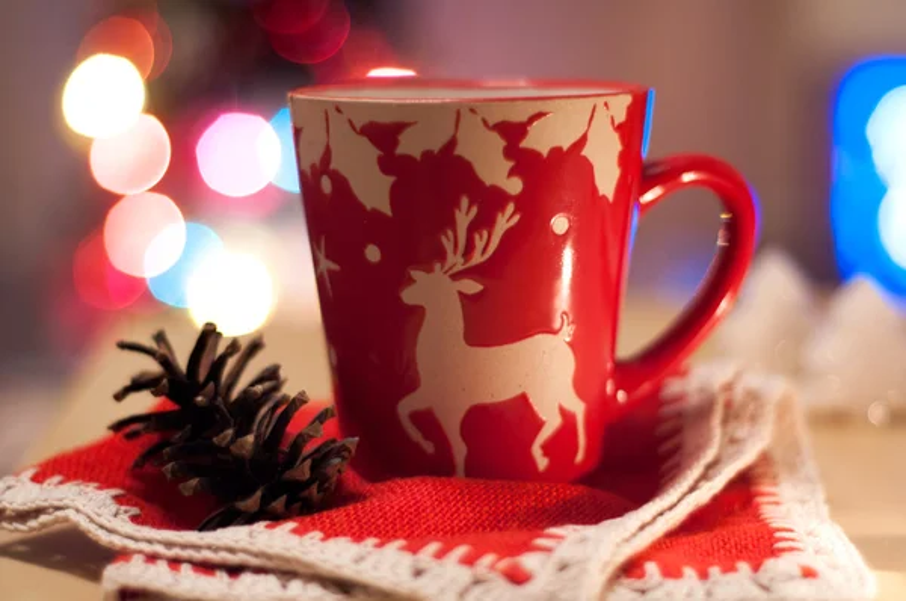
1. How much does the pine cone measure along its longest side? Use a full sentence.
The longest measurement of the pine cone is around 60mm.
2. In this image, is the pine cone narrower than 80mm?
yep
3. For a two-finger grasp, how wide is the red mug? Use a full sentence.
For the red mug, the width is 99mm.
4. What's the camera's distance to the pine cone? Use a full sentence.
The pine cone appears at a camera distance of 323mm.
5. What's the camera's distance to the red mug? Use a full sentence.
Looking through the camera, the red mug is about 336mm away.
